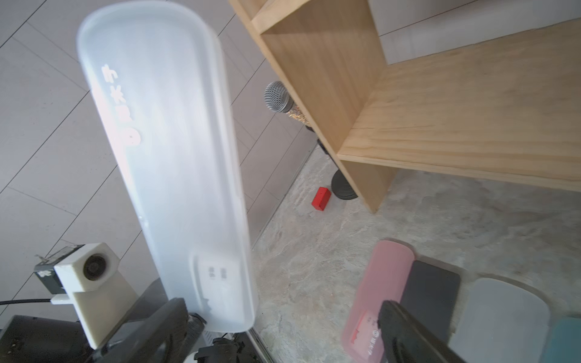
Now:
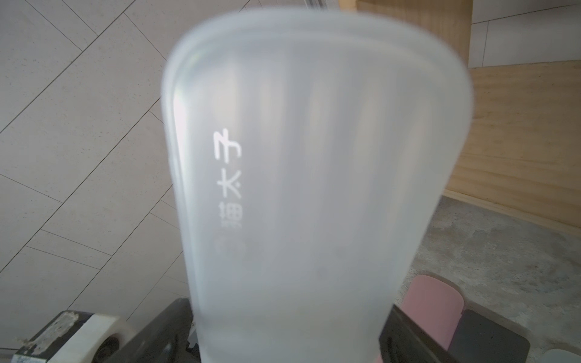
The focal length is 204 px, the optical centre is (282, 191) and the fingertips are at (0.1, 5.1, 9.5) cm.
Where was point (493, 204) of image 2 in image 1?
[410, 163]
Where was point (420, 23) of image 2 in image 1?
[323, 40]
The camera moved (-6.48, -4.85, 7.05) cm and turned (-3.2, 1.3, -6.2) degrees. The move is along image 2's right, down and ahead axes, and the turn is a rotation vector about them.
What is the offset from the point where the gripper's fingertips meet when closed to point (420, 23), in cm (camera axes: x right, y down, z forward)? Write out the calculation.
Match in image 1: (323, 40)
Lens distortion: small
Without the rotation = (323, 40) rotated by (3.2, -1.3, 6.2) degrees = (337, 28)
Disparity in x = 337 - 420 = -83 px
Pixels from centre = 337 - 282 = 55 px
Depth = (focal length * move right - pixels from centre * move ahead) / disparity = (204 * (-6.48) - 55 * 7.05) / (-83) = (-1321.92 - 387.75) / (-83) = -1709.67 / (-83) = 20.6 cm
Right of the camera: about 14.0 cm
Down from the camera: about -15.8 cm
Offset = (right, down, depth) - fingertips = (14.0, -15.8, 20.6) - (0.1, 5.1, 9.5) = (13.9, -20.9, 11.1) cm
Between the fingers? no
